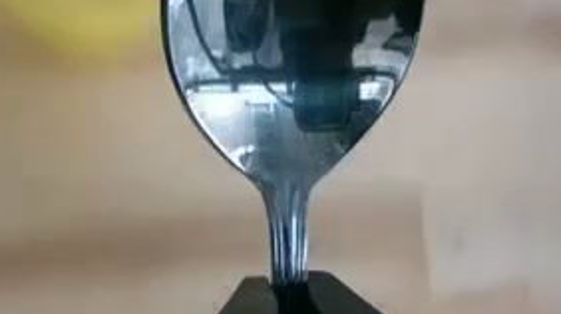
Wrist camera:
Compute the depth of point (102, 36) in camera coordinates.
It's roughly 203 mm from the lens.
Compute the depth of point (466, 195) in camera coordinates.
It's roughly 253 mm from the lens.
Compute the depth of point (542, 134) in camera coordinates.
It's roughly 271 mm from the lens.
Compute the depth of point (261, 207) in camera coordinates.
It's roughly 219 mm from the lens.
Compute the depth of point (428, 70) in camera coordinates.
It's roughly 252 mm from the lens.
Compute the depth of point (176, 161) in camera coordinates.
It's roughly 209 mm from the lens.
